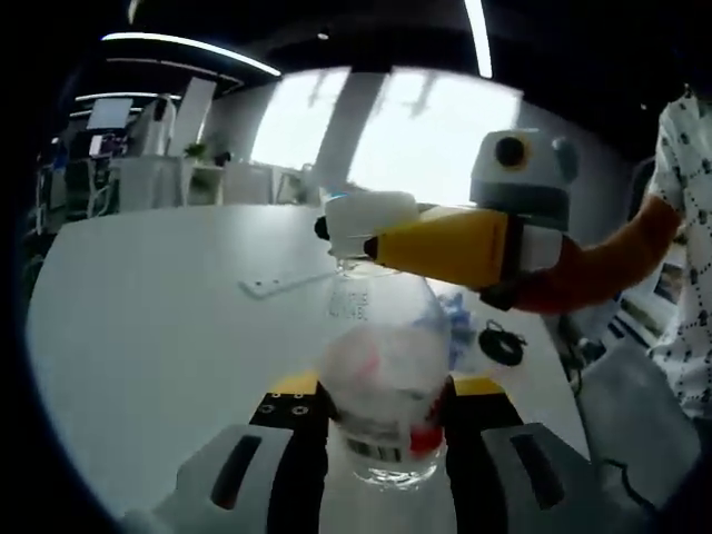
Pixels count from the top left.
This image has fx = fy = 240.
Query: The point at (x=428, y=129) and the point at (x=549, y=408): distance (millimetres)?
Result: The vector from the point at (x=428, y=129) to the point at (x=549, y=408) has a length of 2802 mm.
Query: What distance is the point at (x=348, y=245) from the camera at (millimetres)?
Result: In camera coordinates, the point at (x=348, y=245) has a depth of 82 mm.
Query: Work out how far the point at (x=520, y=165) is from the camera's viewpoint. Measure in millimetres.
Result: The scene depth at the point at (x=520, y=165) is 127 mm.
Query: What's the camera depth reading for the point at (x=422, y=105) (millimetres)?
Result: The camera's distance to the point at (x=422, y=105) comes out to 2265 mm.
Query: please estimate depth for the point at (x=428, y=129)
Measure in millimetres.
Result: The point at (x=428, y=129) is at a depth of 2314 mm.
